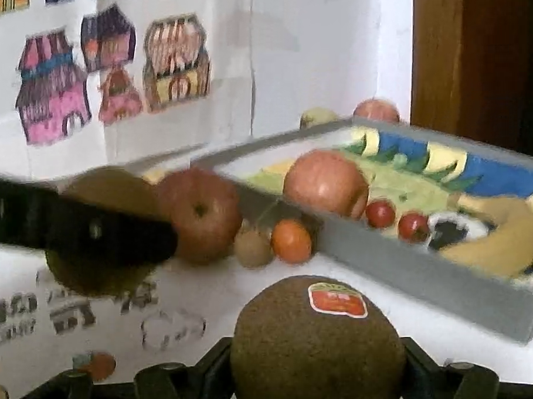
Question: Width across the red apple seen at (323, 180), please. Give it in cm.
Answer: 6.2 centimetres.

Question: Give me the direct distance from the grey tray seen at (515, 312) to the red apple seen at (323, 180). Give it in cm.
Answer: 16.4 centimetres.

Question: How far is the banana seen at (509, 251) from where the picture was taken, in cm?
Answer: 26.9 centimetres.

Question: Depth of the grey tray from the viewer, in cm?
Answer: 21.8 centimetres.

